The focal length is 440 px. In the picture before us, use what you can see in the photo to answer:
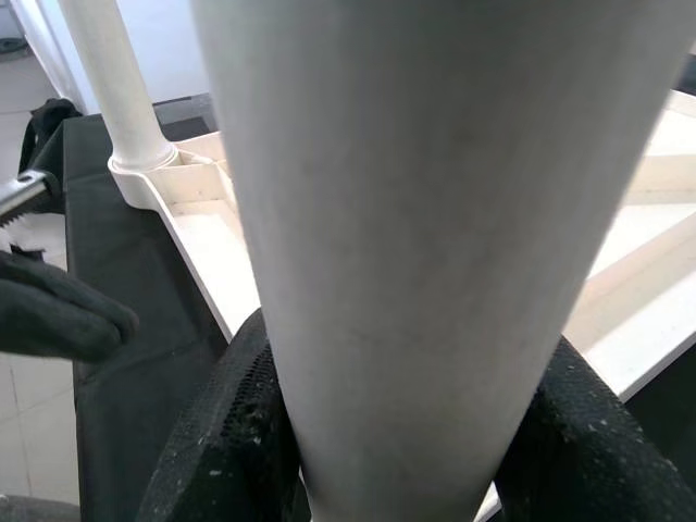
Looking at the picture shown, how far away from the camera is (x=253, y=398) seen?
6.2 cm

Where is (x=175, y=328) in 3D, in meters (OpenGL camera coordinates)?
(-0.107, -0.044, -0.267)

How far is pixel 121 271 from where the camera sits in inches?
12.18

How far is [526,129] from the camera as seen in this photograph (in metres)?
0.040

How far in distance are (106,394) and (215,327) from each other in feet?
0.219

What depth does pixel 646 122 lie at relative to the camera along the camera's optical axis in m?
0.043

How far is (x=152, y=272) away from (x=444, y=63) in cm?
30.8

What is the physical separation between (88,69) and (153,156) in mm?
79

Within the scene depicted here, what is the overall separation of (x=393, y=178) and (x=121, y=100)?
389 millimetres

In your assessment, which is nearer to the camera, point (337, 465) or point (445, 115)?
point (445, 115)

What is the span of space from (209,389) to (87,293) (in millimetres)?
144

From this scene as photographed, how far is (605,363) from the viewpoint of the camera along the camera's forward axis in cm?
23.2

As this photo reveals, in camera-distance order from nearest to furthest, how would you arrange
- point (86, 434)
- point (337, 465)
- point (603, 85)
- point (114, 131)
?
point (603, 85)
point (337, 465)
point (86, 434)
point (114, 131)

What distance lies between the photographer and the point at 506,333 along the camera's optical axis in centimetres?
5.4

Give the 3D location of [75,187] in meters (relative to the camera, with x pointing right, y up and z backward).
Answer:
(-0.254, 0.064, -0.402)

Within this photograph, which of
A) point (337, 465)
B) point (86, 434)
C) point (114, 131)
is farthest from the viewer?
point (114, 131)

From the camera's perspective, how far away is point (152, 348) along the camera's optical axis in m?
0.257

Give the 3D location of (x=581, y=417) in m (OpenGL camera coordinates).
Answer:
(0.030, -0.021, -0.058)

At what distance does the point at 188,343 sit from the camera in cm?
25.9

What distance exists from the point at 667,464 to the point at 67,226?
40.6cm

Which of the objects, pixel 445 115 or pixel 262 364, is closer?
pixel 445 115

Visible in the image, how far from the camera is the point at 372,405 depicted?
5.3 centimetres
